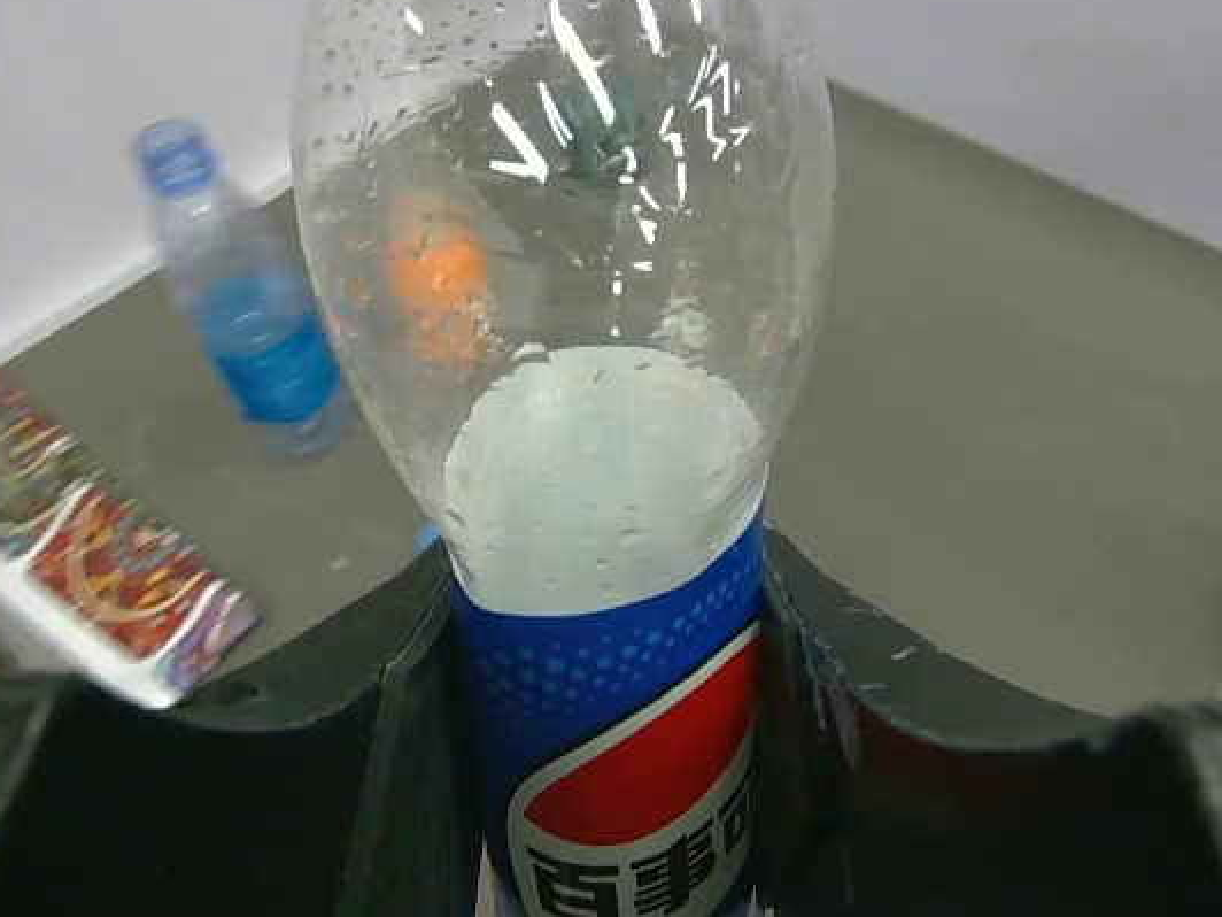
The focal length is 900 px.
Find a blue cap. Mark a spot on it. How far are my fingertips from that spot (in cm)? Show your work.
Where the fingertips would meet: pixel (614, 524), depth: about 14.9 cm
Blue cap: pixel (175, 155), depth: about 40.5 cm
Forward = object depth - fingertip depth = 40.5 - 14.9 = 25.6 cm
Right of the fingertips: about -19.8 cm
Down from the fingertips: about -13.4 cm
Distance = sqrt(forward^2 + right^2 + down^2) = sqrt(25.6^2 + (-19.8)^2 + (-13.4)^2) = 35.0 cm
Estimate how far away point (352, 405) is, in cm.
57.2
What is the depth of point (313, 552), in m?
0.519
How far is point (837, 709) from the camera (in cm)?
7.1
